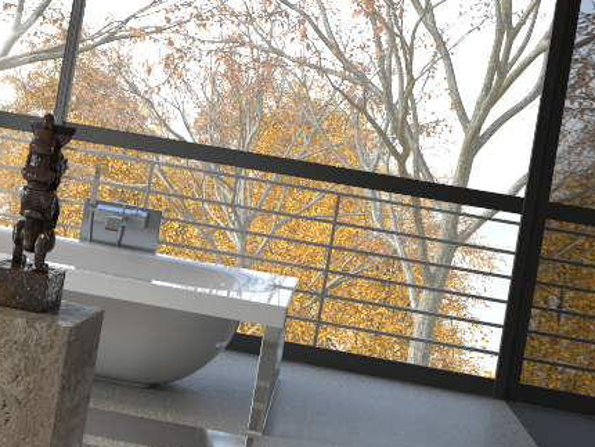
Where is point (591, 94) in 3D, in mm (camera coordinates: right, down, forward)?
(1319, -582, 5574)

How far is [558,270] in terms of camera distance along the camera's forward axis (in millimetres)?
5729

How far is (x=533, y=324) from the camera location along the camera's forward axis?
6.16 meters

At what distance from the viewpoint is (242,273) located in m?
5.90

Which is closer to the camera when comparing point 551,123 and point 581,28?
point 581,28

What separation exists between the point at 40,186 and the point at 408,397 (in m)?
4.16

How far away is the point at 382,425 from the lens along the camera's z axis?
5435 mm

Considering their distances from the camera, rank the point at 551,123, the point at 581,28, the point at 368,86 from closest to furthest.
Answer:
the point at 581,28 → the point at 551,123 → the point at 368,86

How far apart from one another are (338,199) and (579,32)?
4136mm

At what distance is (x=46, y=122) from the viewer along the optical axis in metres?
2.32

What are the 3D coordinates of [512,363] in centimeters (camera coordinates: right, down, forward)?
(113, 73, 660)

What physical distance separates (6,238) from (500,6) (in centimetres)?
1491

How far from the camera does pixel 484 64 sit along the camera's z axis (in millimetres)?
8627

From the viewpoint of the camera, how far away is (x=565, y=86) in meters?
6.29

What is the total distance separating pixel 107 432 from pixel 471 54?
4955mm

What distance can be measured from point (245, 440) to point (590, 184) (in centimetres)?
185

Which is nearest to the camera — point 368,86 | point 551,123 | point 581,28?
point 581,28

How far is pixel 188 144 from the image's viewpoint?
264 inches

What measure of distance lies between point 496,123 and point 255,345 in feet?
45.3

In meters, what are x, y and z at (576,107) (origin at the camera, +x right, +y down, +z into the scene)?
(1.32, -0.56, 5.90)

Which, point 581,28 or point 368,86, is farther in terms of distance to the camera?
point 368,86

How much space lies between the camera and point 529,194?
6623 mm
